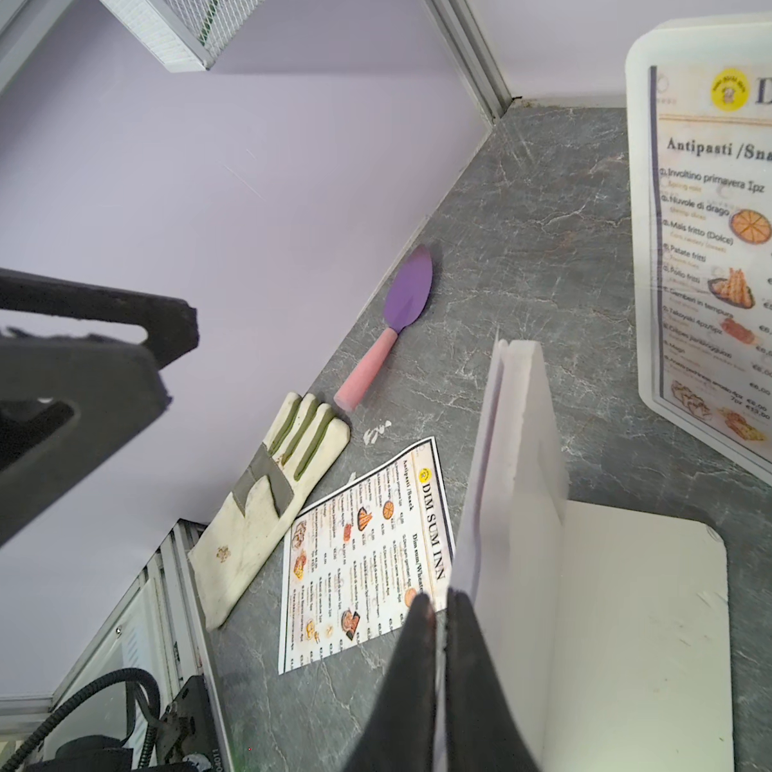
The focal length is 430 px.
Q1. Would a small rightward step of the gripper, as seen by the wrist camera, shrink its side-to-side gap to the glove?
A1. no

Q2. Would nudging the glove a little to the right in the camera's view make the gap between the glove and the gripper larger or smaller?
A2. smaller

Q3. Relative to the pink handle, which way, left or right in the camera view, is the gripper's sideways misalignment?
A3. right

